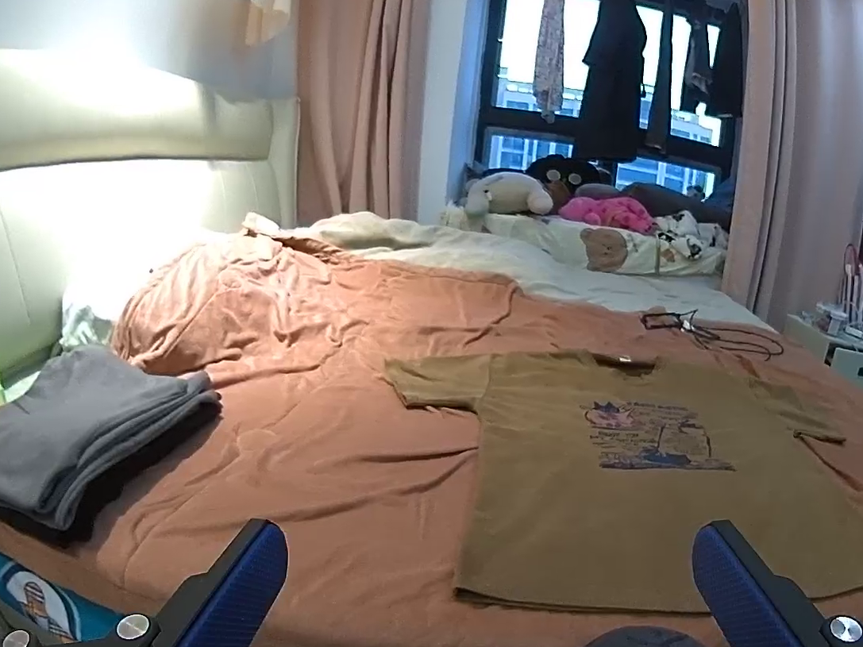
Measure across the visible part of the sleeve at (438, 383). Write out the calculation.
Physical size ≈ 16.0 cm
Opposite edges: (390, 383), (487, 383)
Apparent size = 487 − 390 = 97 px
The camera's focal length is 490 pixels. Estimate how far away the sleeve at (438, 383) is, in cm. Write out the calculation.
Depth = focal length × physical size / apparent size = 490 × 16.0 / 97 = 80.8 cm
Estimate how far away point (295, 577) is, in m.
0.363
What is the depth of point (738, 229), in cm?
175.9
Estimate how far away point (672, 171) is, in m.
2.573
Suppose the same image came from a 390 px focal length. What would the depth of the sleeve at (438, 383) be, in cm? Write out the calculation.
Depth = focal length × physical size / apparent size = 390 × 16.0 / 97 = 64.3 cm
